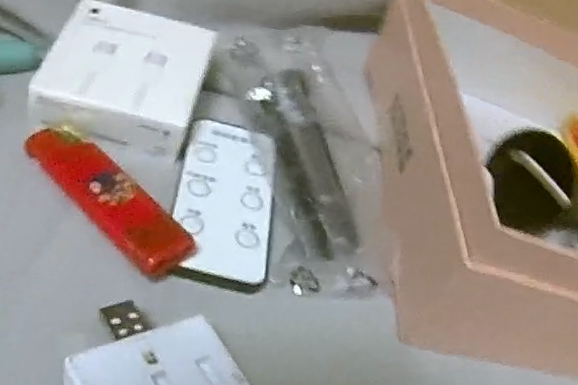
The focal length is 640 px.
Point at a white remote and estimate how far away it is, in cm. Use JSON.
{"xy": [224, 200], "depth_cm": 25.2}
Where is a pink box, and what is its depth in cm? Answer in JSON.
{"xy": [563, 251], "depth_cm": 19.3}
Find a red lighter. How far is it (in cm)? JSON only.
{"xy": [107, 200], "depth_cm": 23.1}
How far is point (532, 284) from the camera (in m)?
0.202
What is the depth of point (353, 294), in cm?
24.6
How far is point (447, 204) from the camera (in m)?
0.220
